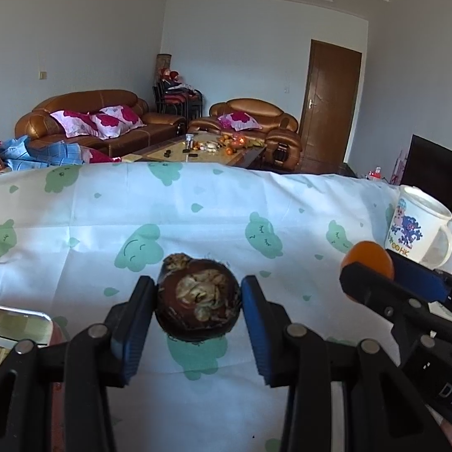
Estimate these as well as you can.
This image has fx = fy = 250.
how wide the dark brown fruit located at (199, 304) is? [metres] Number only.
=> 0.037
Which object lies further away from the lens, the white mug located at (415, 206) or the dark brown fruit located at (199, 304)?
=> white mug
